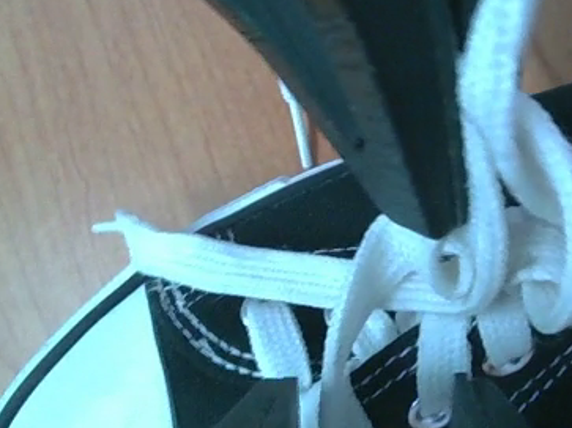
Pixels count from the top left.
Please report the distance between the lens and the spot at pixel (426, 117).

6.6 cm

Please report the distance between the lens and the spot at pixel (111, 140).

18.9 cm

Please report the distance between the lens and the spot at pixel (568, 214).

6.5 cm

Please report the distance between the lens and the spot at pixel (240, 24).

8.4 cm

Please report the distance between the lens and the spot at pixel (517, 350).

9.6 cm

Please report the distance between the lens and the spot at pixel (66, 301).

18.1 cm

